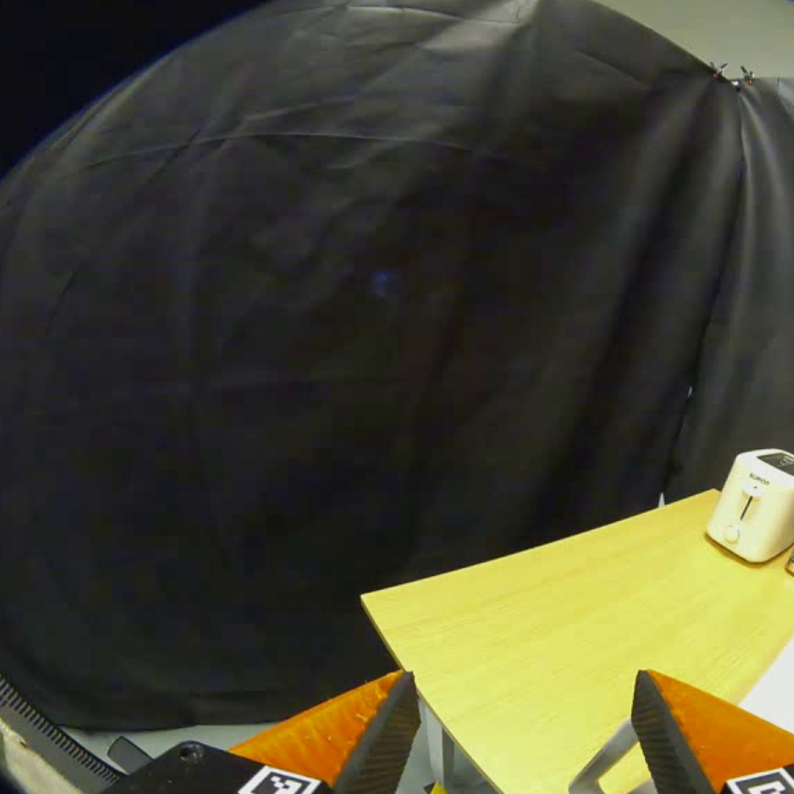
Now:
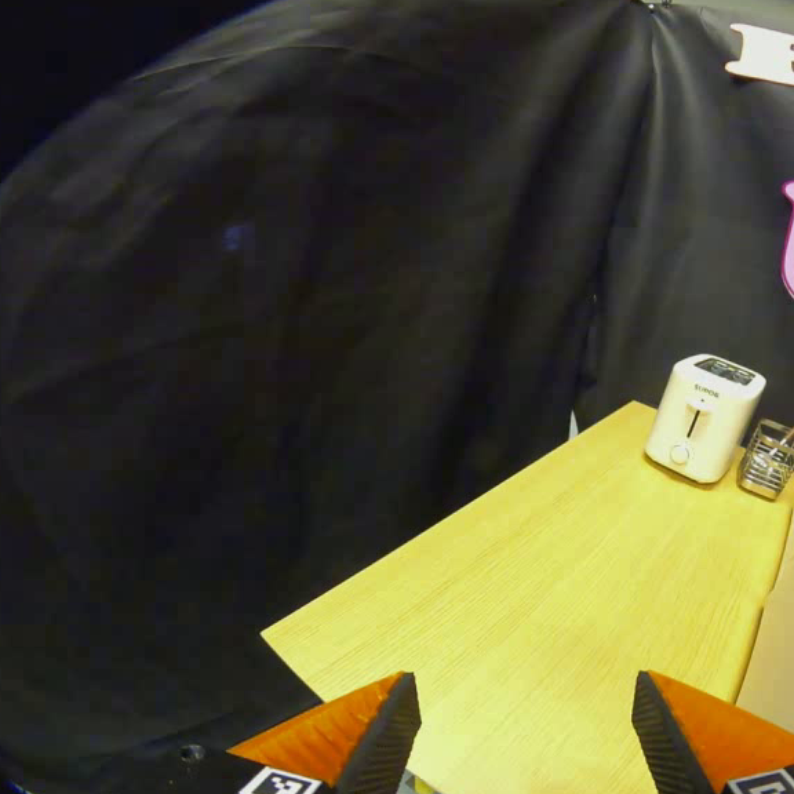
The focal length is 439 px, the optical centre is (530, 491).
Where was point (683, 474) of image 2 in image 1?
[733, 552]
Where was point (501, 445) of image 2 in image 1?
[590, 513]
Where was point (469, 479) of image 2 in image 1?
[556, 536]
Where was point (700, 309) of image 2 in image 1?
[779, 409]
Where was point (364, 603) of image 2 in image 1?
[439, 595]
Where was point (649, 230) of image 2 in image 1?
[740, 331]
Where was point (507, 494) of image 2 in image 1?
[576, 544]
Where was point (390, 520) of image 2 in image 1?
[480, 556]
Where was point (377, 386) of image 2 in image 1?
[490, 444]
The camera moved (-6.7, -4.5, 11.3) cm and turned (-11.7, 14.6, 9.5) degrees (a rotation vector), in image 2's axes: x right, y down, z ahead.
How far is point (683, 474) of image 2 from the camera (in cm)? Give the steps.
In image 1: (733, 552)
Lens distortion: too large to triangulate
Depth ≈ 63.3 cm
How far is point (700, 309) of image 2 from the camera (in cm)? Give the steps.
In image 1: (779, 409)
Lens distortion: too large to triangulate
Depth ≈ 74.2 cm
